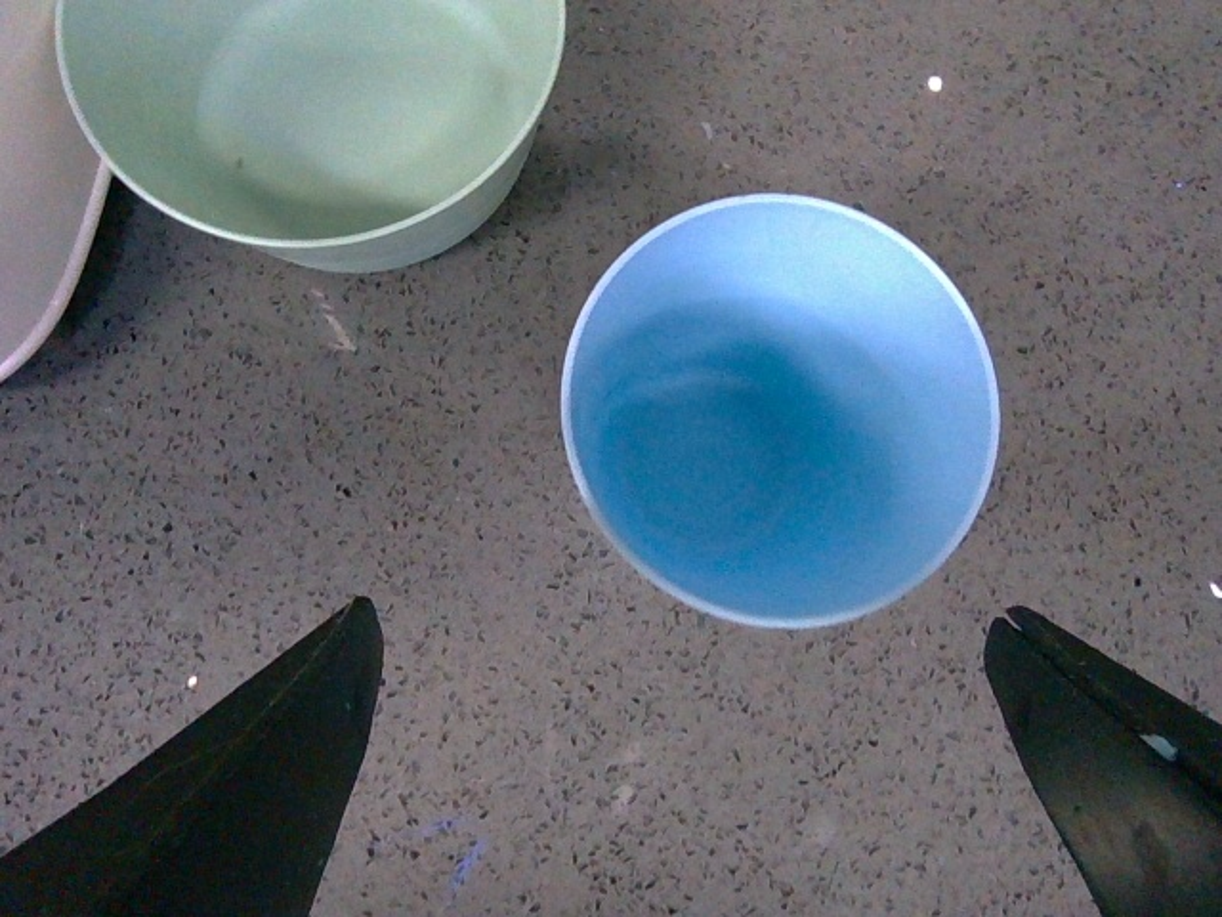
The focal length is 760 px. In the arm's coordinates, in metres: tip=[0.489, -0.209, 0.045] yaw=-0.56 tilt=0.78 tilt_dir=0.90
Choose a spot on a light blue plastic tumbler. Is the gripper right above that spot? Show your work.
Light blue plastic tumbler: pixel (783, 415)
Going straight down, the gripper lands at: (592, 644)
Offset right in the picture ≈ 0.051 m
Offset up in the picture ≈ 0.062 m
Picture right, in the arm's axes = (cos(yaw), sin(yaw)) = (cos(-0.56), sin(-0.56)) = (0.847, -0.531)
Picture up, in the arm's axes = (-sin(yaw), cos(yaw)) = (0.531, 0.847)
Move = offset right × picture right + offset up × picture up = 0.051 × (0.847, -0.531) + 0.062 × (0.531, 0.847) = (0.076, 0.025) m
Target = tip + move = (0.489, -0.209) + (0.076, 0.025) = (0.565, -0.184) m
Distance to move = √(0.076² + 0.025²) = 0.080 m
Lined up (within 0.02 m)? 0.080 ≥ 0.02, so no
